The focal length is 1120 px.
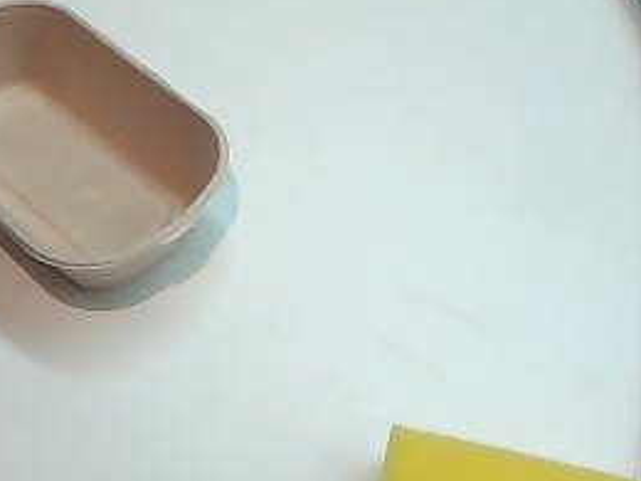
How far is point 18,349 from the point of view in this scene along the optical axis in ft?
1.77

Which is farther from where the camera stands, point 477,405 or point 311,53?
point 311,53

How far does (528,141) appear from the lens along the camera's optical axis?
1.999ft

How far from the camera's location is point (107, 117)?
609mm

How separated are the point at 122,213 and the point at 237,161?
6.8cm

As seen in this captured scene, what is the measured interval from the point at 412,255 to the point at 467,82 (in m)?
0.12

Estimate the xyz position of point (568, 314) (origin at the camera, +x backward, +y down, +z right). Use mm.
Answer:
(-547, 35, 119)

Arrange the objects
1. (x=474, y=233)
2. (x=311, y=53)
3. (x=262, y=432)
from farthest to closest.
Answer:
(x=311, y=53) → (x=474, y=233) → (x=262, y=432)

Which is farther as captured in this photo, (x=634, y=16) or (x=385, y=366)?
(x=634, y=16)

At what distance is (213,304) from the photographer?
21.77 inches

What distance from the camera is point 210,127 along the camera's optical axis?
1.807 ft

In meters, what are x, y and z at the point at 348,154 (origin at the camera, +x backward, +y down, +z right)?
(-0.605, -0.047, 0.015)

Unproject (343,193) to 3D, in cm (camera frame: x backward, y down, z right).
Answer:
(-59.0, -2.5, 1.2)

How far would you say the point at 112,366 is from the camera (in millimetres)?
534

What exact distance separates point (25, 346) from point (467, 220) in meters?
0.23

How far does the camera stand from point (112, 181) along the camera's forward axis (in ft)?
1.96

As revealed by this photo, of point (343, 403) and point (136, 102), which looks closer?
point (343, 403)

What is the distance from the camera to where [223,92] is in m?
0.63

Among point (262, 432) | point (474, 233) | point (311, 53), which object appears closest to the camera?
point (262, 432)

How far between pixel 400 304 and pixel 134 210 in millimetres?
147

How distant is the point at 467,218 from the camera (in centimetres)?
58.0

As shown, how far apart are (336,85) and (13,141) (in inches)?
7.21

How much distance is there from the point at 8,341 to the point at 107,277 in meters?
0.06
